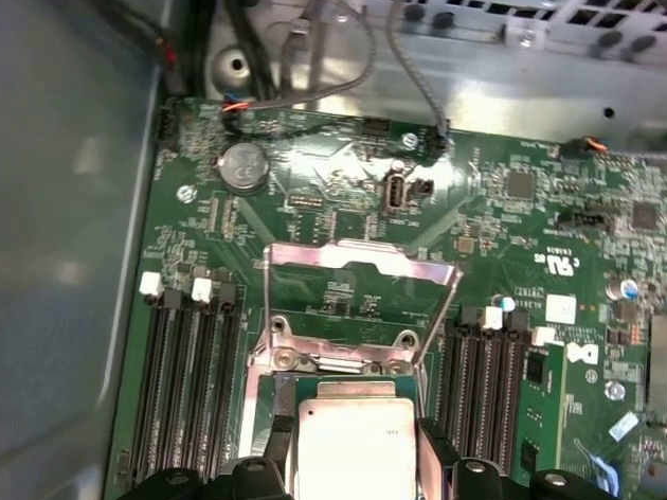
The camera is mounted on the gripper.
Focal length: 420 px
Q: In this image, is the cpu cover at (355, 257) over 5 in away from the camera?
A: Yes.
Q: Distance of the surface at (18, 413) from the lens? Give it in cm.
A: 11.9 cm.
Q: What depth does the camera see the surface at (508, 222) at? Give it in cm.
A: 18.6 cm.
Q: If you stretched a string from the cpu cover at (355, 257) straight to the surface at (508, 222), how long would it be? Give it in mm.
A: 71 mm.
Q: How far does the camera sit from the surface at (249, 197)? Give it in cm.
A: 18.4 cm.
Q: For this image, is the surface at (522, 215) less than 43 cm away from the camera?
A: Yes.
